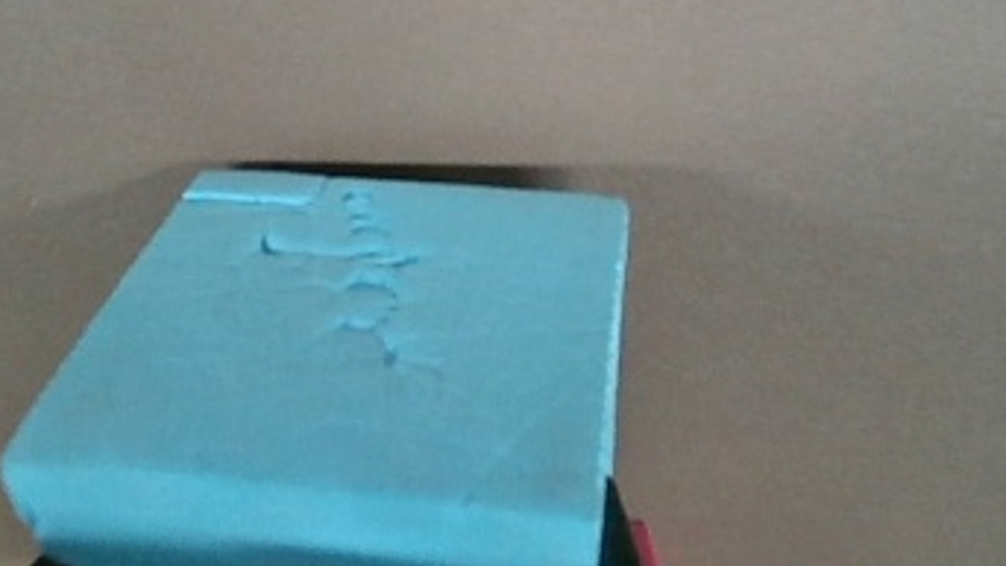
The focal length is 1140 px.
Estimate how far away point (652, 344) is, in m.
0.178
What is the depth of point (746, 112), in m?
0.165
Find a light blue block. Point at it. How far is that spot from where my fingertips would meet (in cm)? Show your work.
Where the fingertips would meet: at (357, 565), depth ≈ 16.4 cm
Light blue block: at (318, 458), depth ≈ 11.3 cm
Forward = object depth - fingertip depth = 11.3 - 16.4 = -5.1 cm
Right of the fingertips ≈ -0.1 cm
Down from the fingertips ≈ -3.0 cm
Distance = sqrt(forward^2 + right^2 + down^2) = sqrt((-5.1)^2 + (-0.1)^2 + (-3.0)^2) = 5.9 cm
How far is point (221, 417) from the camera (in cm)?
11.8
